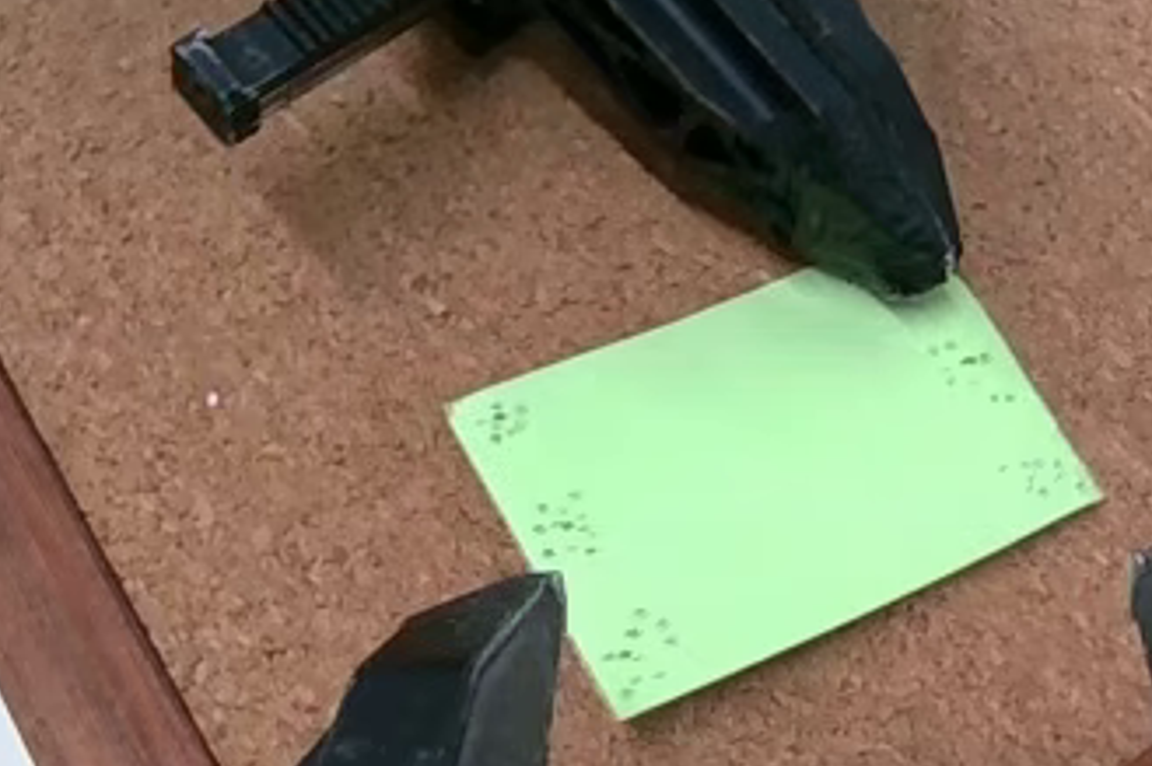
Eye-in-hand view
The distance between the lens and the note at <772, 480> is 18.7 centimetres.
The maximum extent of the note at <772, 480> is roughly 7.5 centimetres.
